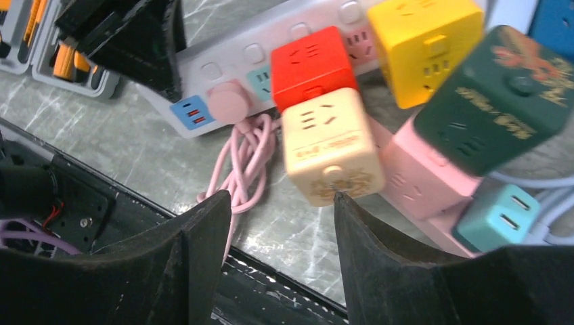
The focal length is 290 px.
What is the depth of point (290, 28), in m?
0.231
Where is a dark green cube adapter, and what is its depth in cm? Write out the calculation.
Pixel: (497, 110)
Edge pixels: (457, 68), (544, 140)
Span in the image = √((544 − 457)² + (140 − 68)²) = 113 px
Physical span ≈ 5.2 cm
Depth = focal length × physical span ÷ span in the image = 290 × 5.2 ÷ 113 = 13.3 cm
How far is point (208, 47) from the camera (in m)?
0.244
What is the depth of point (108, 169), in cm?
36.1
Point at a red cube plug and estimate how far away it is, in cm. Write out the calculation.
Pixel: (311, 68)
Edge pixels: (271, 79), (348, 57)
Span in the image = √((348 − 271)² + (79 − 57)²) = 80 px
Physical span ≈ 5.6 cm
Depth = focal length × physical span ÷ span in the image = 290 × 5.6 ÷ 80 = 20.3 cm
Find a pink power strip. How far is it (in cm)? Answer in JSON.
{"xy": [439, 179], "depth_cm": 18.4}
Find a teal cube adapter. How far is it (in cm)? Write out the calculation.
Pixel: (493, 226)
Edge pixels: (475, 252), (520, 189)
Span in the image = √((520 − 475)² + (252 − 189)²) = 77 px
Physical span ≈ 5.5 cm
Depth = focal length × physical span ÷ span in the image = 290 × 5.5 ÷ 77 = 20.7 cm
